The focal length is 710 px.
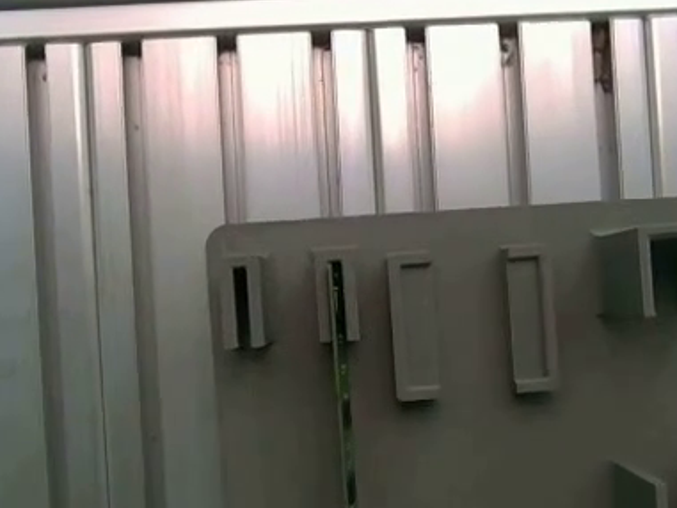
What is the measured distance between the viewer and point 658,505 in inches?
9.61

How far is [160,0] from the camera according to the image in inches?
12.12

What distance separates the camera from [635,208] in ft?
0.956

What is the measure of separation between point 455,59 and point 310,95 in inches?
2.50

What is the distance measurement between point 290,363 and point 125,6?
0.542 ft

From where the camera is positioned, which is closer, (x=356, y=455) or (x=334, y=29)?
(x=356, y=455)

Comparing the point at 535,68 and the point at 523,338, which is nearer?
the point at 523,338

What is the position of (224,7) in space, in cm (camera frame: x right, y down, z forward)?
(-4.8, -10.3, 30.3)

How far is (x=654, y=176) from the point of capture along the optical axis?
0.301m

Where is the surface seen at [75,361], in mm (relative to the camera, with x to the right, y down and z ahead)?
(-110, 45, 293)

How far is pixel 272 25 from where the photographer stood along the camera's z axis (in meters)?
0.303

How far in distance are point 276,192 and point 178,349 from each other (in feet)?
0.252

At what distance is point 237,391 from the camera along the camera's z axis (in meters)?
0.286

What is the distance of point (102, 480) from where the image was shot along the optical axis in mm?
290

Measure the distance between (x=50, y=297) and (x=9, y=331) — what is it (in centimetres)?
2.1

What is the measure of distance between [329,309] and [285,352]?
0.031m

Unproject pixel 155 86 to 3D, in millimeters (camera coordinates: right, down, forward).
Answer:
(-77, -70, 302)

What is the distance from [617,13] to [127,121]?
215mm

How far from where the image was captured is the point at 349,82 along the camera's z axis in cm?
30.2

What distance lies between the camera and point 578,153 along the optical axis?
0.980ft
